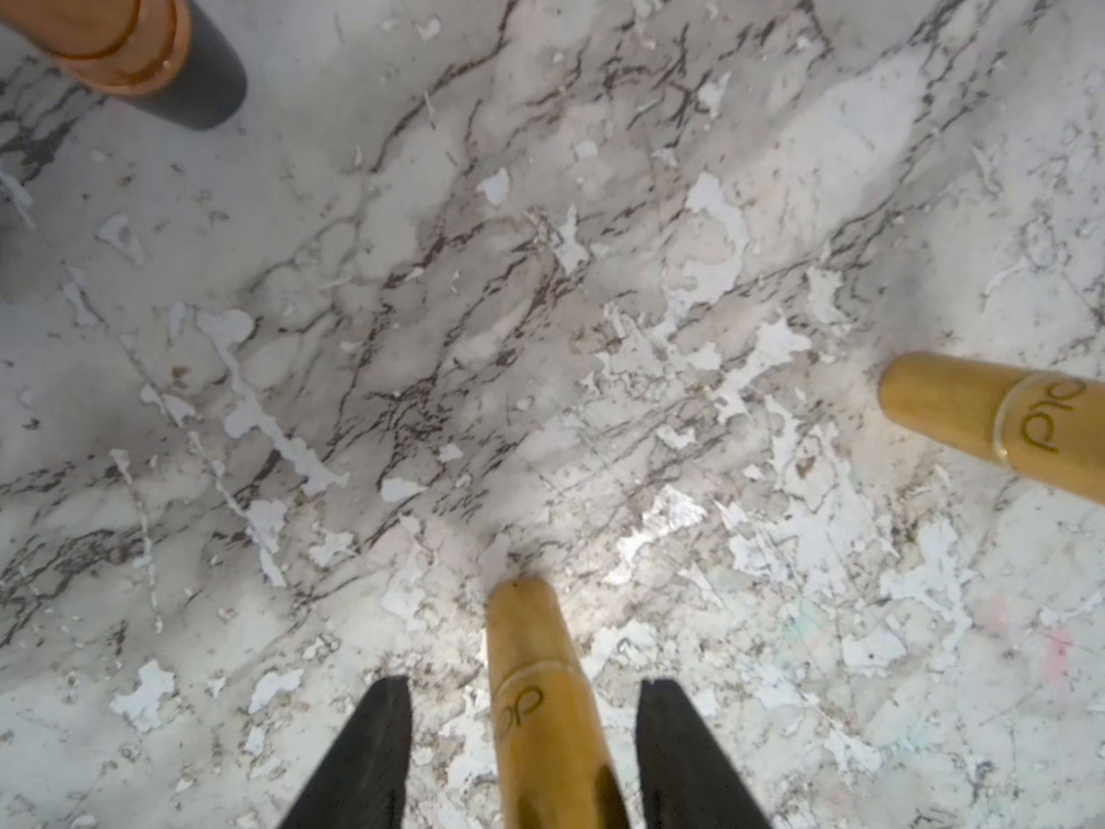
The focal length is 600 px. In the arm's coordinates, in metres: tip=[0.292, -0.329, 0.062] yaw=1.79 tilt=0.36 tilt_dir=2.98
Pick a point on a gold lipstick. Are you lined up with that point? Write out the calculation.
Gold lipstick: at (549, 744)
Spot straight below the gripper: (503, 625)
Error right in the picture ~ 0.004 m
Error up in the picture ~ -0.004 m
Picture right, in the arm's axes = (cos(yaw), sin(yaw)) = (cos(1.79), sin(1.79)) = (-0.217, 0.976)
Picture up, in the arm's axes = (-sin(yaw), cos(yaw)) = (-0.976, -0.217)
Move = error right * picture right + error up * picture up = 0.004 * (-0.217, 0.976) + (-0.004) * (-0.976, -0.217) = (0.003, 0.005) m
Goal = tip + move = (0.292, -0.329) + (0.003, 0.005) = (0.295, -0.324) m
Length of the move = sqrt(0.003**2 + 0.005**2) = 0.006 m
Lined up (within 0.02 m)? 0.006 < 0.02, so yes
